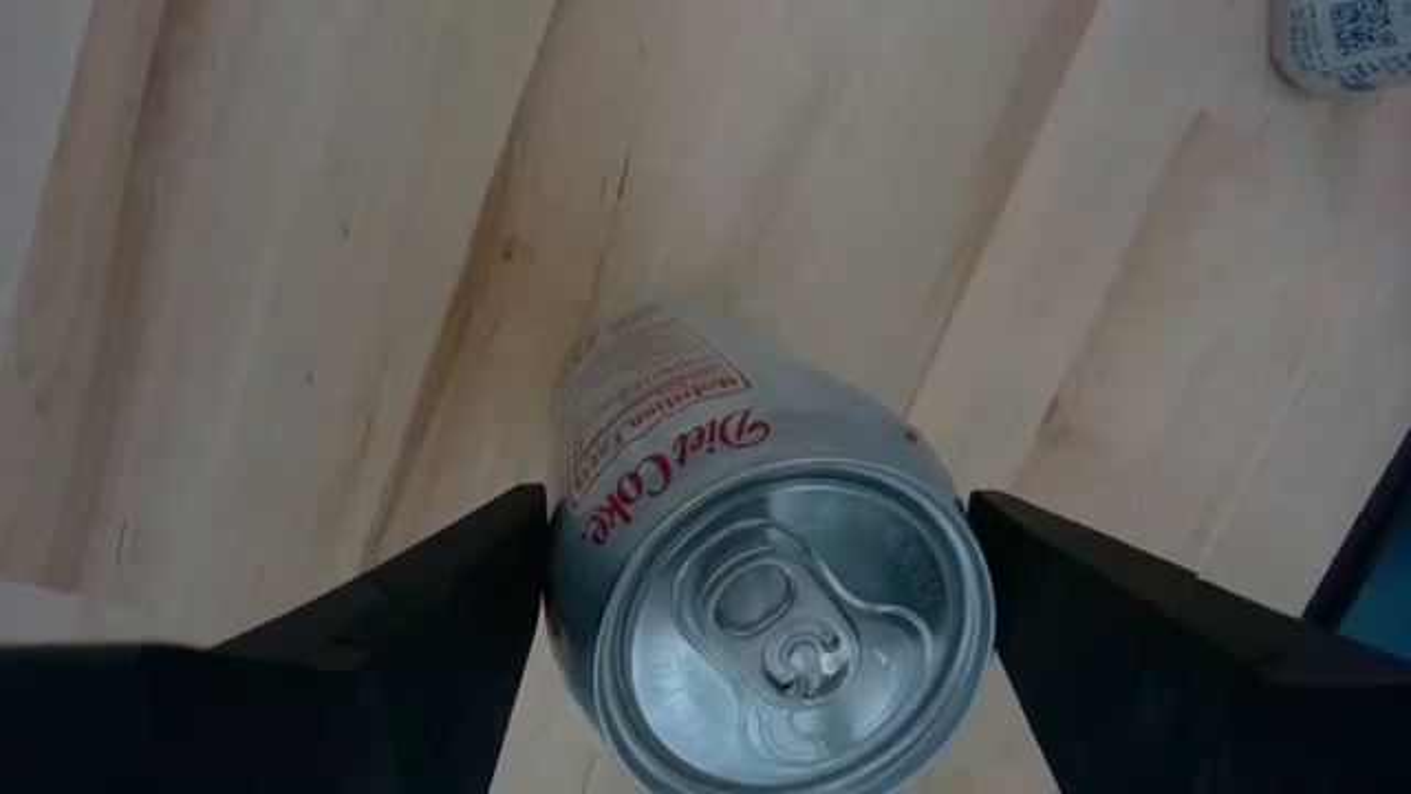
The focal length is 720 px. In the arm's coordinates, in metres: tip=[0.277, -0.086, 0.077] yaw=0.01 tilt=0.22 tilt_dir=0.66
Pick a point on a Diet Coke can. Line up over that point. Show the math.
Diet Coke can: at (759, 585)
Going straight down, the gripper lands at: (776, 528)
Error right in the image ~ -0.007 m
Error up in the image ~ 0.000 m
Image right, in the arm's axes = (cos(yaw), sin(yaw)) = (cos(0.01), sin(0.01)) = (1.000, 0.010)
Image up, in the arm's axes = (-sin(yaw), cos(yaw)) = (-0.010, 1.000)
Move = error right * image right + error up * image up = -0.007 * (1.000, 0.010) + 0.000 * (-0.010, 1.000) = (-0.007, 0.000) m
Target = tip + move = (0.277, -0.086) + (-0.007, 0.000) = (0.270, -0.086) m
Length of the move = sqrt((-0.007)**2 + 0.000**2) = 0.007 m
Lined up before the move (within 0.02 m)? 0.007 < 0.02, so yes
